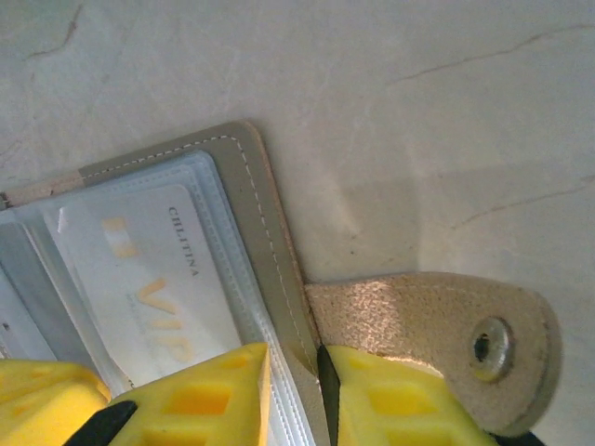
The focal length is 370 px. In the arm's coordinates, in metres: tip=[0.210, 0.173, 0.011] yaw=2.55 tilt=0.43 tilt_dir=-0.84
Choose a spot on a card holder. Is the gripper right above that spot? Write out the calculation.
Card holder: pixel (274, 251)
Where the gripper would land: (298, 361)
Error right in the picture ≈ -0.006 m
Error up in the picture ≈ 0.030 m
Picture right, in the arm's axes = (cos(yaw), sin(yaw)) = (cos(2.55), sin(2.55)) = (-0.830, 0.558)
Picture up, in the arm's axes = (-sin(yaw), cos(yaw)) = (-0.558, -0.830)
Move = error right × picture right + error up × picture up = -0.006 × (-0.830, 0.558) + 0.030 × (-0.558, -0.830) = (-0.012, -0.028) m
New position = tip + move = (0.210, 0.173) + (-0.012, -0.028) = (0.198, 0.145) m
Length of the move = √((-0.012)² + (-0.028)²) = 0.030 m
Lined up (within 0.02 m)? 0.030 ≥ 0.02, so no
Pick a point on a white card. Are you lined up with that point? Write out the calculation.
White card: pixel (139, 279)
Where the gripper would land: (298, 361)
Error right in the picture ≈ -0.047 m
Error up in the picture ≈ 0.016 m
Picture right, in the arm's axes = (cos(yaw), sin(yaw)) = (cos(2.55), sin(2.55)) = (-0.830, 0.558)
Picture up, in the arm's axes = (-sin(yaw), cos(yaw)) = (-0.558, -0.830)
Move = error right × picture right + error up × picture up = -0.047 × (-0.830, 0.558) + 0.016 × (-0.558, -0.830) = (0.030, -0.040) m
New position = tip + move = (0.210, 0.173) + (0.030, -0.040) = (0.240, 0.133) m
Length of the move = √(0.030² + (-0.040)²) = 0.050 m
Lined up (within 0.02 m)? 0.050 ≥ 0.02, so no
